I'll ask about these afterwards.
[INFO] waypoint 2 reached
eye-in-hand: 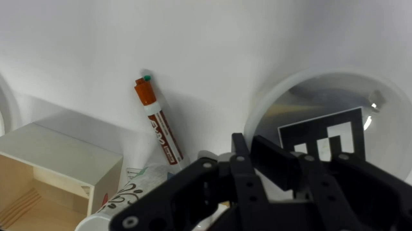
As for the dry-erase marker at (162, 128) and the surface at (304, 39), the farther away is the dry-erase marker at (162, 128).
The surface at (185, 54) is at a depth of 9.6 inches.
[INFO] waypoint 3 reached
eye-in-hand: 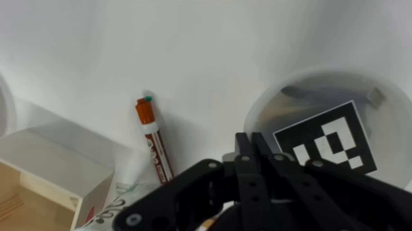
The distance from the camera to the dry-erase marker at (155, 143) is 10.7 inches.
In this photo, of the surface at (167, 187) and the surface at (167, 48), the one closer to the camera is the surface at (167, 187).
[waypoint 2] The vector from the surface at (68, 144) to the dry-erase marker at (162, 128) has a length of 5.2 inches.
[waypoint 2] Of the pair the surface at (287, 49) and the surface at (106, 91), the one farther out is the surface at (106, 91).
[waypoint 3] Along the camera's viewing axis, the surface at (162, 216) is 3.4 inches out.
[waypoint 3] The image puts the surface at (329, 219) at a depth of 3.0 inches.
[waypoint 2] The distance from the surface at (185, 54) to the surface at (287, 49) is 4.0 inches.
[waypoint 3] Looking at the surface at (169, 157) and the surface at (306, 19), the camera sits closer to the surface at (306, 19).
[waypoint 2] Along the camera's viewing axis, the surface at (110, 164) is 11.4 inches out.
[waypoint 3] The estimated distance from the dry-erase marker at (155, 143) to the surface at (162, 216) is 7.5 inches.
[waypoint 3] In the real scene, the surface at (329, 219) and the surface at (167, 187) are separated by 2.4 inches, point to point.
